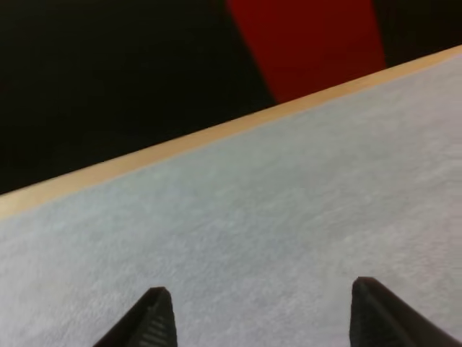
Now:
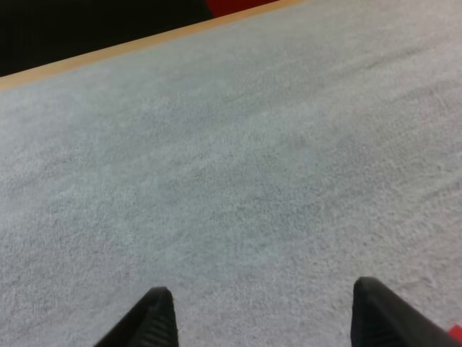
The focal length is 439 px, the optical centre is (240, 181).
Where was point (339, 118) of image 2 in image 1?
[434, 249]
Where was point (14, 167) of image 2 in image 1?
[91, 302]
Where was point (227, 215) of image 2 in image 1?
out of view
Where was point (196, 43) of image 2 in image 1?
[263, 139]
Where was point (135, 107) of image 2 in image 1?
[209, 224]
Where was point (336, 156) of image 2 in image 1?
[439, 303]
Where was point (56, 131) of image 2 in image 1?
[131, 254]
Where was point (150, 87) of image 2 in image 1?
[222, 196]
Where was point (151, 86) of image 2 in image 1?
[223, 195]
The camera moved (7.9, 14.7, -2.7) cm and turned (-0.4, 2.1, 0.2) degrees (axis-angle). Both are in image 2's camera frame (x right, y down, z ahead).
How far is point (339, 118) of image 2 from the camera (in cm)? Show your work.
Same point in image 1: (434, 249)
Lens distortion: small
Without the rotation = (434, 249) rotated by (0.4, -2.1, -0.2) degrees = (415, 244)
Shift in y = 244 - 118 = 126 px
Pixels from centre = 244 - 181 = 63 px
Depth = (focal length * move down - pixels from centre * move ahead) / shift = (439 * 14.7 - 63 * (-2.7)) / 126 = (6453.3 - (-170.1)) / 126 = 6623.4 / 126 = 52.6 cm
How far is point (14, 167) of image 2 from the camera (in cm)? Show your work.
Same point in image 1: (91, 302)
Lens distortion: small
Without the rotation = (91, 302) rotated by (0.4, -2.1, -0.2) degrees = (74, 301)
Shift in y = 301 - 167 = 134 px
Pixels from centre = 301 - 181 = 120 px
Depth = (focal length * move down - pixels from centre * move ahead) / shift = (439 * 14.7 - 120 * (-2.7)) / 134 = (6453.3 - (-324)) / 134 = 6777.3 / 134 = 50.6 cm
